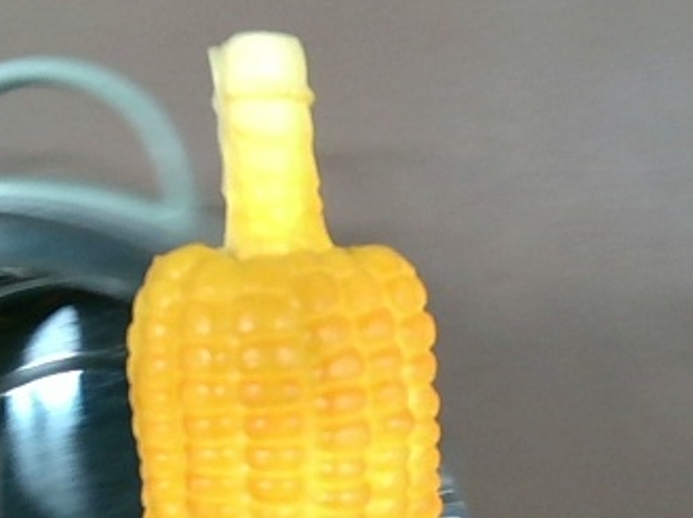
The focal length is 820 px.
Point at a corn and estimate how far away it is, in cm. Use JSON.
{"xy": [281, 344], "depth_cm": 10.7}
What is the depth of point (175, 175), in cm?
32.8
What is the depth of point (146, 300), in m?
0.11
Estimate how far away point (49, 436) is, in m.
0.33
